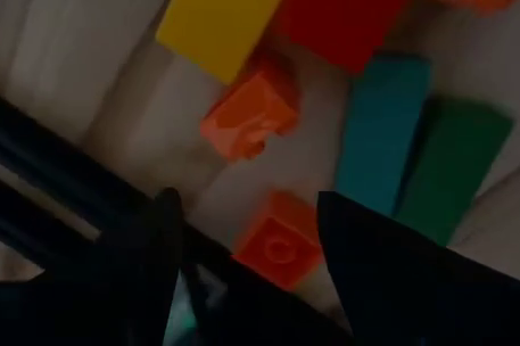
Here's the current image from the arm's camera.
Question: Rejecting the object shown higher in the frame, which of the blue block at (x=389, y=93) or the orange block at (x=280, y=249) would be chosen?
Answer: the orange block

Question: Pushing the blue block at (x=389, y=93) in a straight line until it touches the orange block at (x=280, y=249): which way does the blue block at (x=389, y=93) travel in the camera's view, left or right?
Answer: left

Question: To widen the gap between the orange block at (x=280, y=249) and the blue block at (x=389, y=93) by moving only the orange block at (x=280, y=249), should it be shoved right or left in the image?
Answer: left

